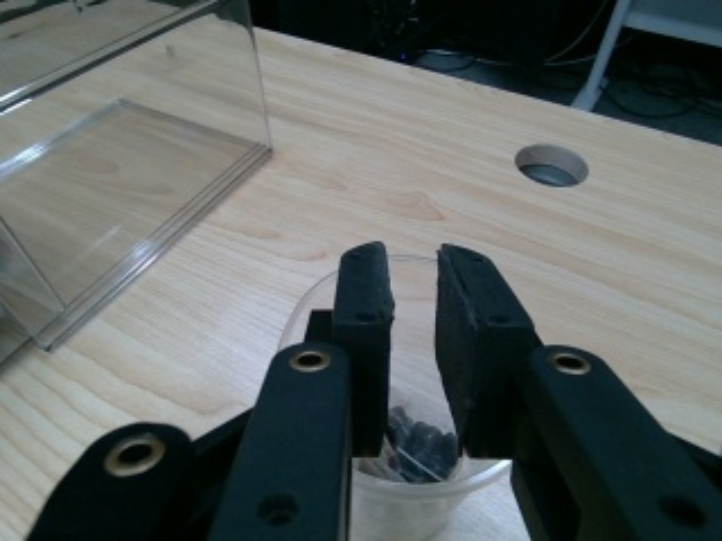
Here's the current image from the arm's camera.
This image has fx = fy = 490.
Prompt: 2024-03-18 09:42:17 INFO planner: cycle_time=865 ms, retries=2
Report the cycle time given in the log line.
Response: 865 ms

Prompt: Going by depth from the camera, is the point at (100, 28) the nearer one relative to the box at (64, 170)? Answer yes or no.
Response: No

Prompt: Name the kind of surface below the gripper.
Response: A light wooden tabletop

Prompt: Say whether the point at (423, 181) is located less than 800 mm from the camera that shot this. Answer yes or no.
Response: Yes

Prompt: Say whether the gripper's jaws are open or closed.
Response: The gripper's jaws are slightly open, with a gap between them.

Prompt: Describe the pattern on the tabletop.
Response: It has a light wood-grain pattern with streaks running along it.

